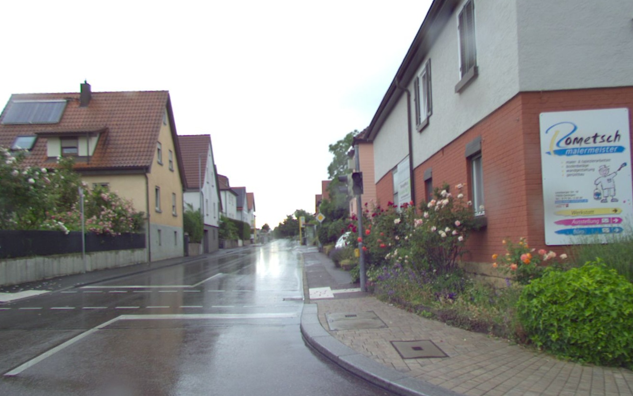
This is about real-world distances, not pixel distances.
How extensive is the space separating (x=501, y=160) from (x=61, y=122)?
91.0 feet

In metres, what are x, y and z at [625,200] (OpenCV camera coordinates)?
(4.63, 0.04, 7.15)

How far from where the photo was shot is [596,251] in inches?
264

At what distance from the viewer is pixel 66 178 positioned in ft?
76.4

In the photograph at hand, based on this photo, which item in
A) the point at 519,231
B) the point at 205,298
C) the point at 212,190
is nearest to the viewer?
the point at 519,231

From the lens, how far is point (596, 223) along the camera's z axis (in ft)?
23.5

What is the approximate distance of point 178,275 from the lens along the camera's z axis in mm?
32476

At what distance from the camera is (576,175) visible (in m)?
7.27

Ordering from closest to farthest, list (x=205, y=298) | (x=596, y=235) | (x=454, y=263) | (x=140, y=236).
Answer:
(x=596, y=235), (x=454, y=263), (x=140, y=236), (x=205, y=298)

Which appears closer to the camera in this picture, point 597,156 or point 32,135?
point 597,156

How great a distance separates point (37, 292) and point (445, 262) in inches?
430

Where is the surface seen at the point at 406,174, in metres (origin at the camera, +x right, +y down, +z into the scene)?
(3.00, -0.75, 15.83)

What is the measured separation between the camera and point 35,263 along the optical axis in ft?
49.2

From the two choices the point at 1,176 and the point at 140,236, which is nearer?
the point at 1,176

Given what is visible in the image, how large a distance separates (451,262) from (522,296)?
102 inches

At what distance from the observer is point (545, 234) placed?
23.7 feet

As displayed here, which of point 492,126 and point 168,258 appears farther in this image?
point 168,258

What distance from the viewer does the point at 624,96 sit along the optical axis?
23.9 ft

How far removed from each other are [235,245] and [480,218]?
54.2 meters

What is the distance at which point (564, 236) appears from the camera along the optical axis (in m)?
7.20

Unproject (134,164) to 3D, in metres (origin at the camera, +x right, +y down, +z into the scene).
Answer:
(-9.96, -1.76, 26.31)

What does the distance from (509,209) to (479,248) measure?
1533 millimetres

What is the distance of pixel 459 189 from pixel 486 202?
5.06 ft
